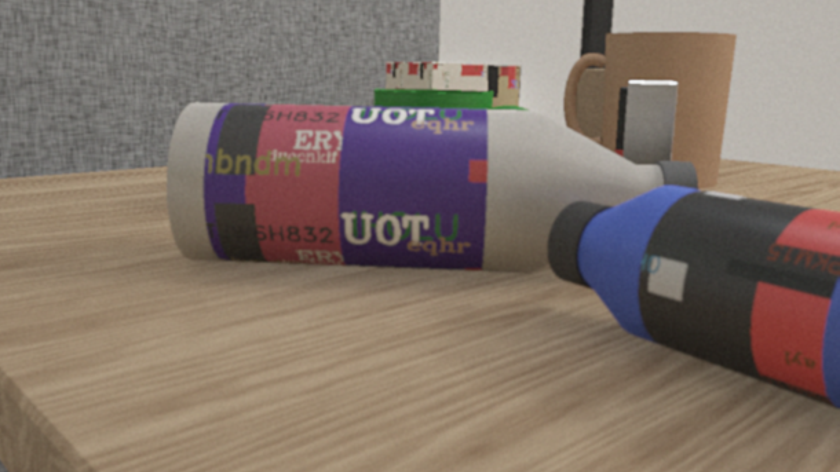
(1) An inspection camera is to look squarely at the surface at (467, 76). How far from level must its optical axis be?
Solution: 0°
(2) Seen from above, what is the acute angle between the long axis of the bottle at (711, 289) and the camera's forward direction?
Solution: 37°
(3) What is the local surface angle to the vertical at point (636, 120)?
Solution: 0°
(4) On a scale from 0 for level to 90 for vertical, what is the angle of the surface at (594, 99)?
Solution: 90°
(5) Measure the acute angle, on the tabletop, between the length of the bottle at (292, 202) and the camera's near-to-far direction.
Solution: 87°
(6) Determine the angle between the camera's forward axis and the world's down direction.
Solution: 77°
